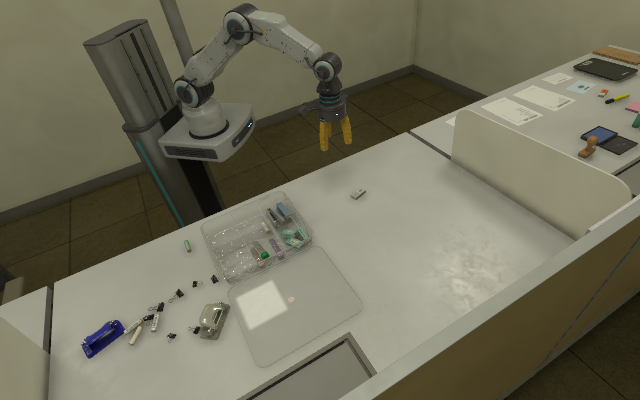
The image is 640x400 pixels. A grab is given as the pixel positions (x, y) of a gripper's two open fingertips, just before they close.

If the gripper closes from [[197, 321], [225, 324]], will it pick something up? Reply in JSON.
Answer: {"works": true}

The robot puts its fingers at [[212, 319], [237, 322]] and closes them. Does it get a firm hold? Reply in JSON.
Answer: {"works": false, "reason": "finger_hits_object"}

